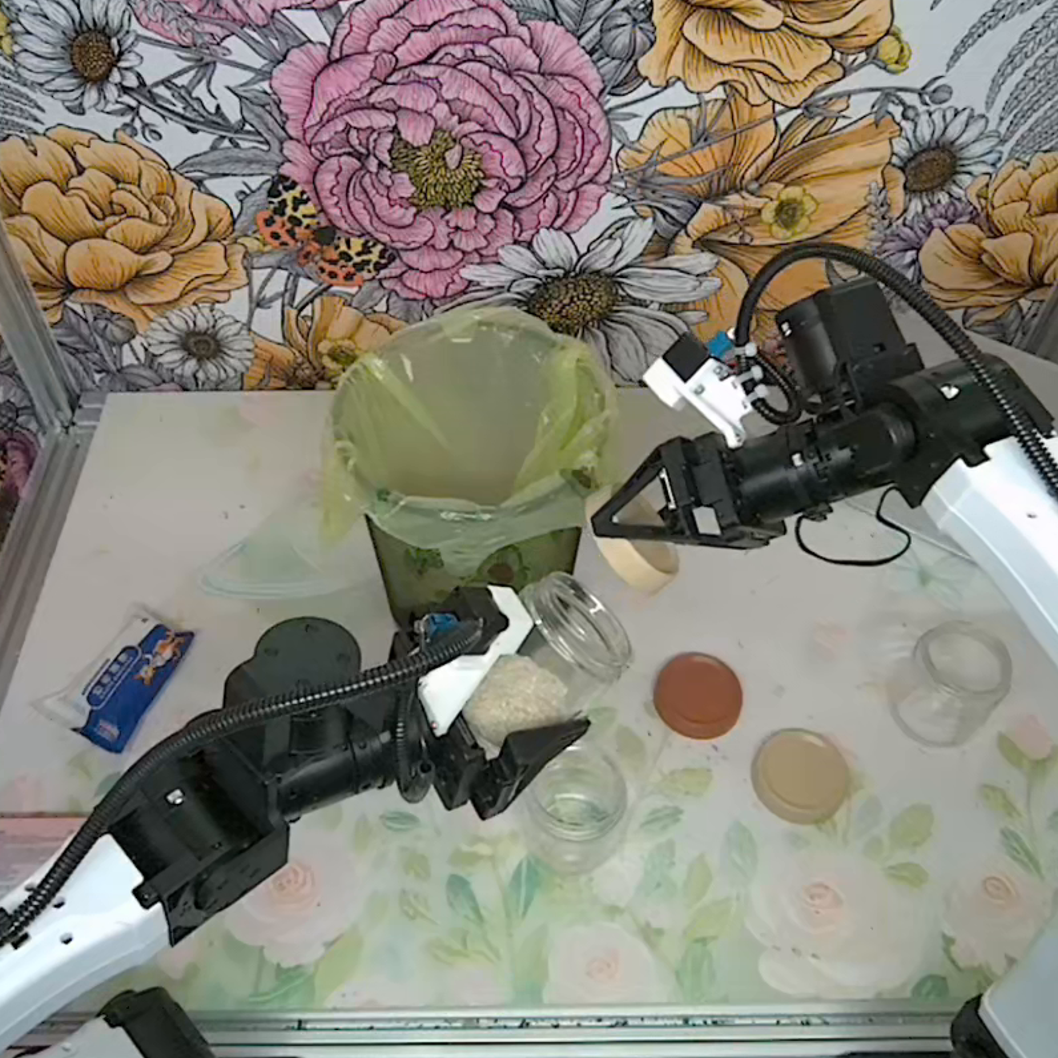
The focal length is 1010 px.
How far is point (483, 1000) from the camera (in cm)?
80.9
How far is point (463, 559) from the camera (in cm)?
80.9
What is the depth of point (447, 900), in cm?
85.8
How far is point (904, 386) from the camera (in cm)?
54.7
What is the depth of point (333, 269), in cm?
113.3
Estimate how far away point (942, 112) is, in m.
1.001
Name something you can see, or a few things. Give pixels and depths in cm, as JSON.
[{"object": "blue snack packet", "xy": [113, 690], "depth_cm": 95.1}, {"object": "green plastic bin liner", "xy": [477, 437], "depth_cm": 93.8}]
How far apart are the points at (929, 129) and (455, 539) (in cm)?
65.3
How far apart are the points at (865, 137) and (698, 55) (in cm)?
19.7
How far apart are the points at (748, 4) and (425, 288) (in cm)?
44.5
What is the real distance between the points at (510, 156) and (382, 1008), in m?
0.794
